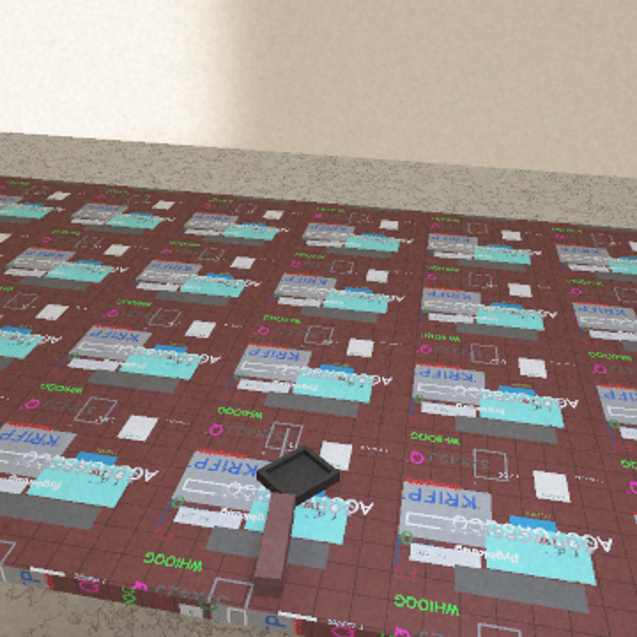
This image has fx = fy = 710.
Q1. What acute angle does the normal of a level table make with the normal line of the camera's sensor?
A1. 60°

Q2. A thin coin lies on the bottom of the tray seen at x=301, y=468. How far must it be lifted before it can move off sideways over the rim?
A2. 8 millimeters

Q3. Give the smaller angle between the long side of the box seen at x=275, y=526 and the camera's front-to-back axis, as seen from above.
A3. 4°

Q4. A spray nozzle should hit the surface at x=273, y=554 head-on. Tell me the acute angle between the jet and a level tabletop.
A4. 89°

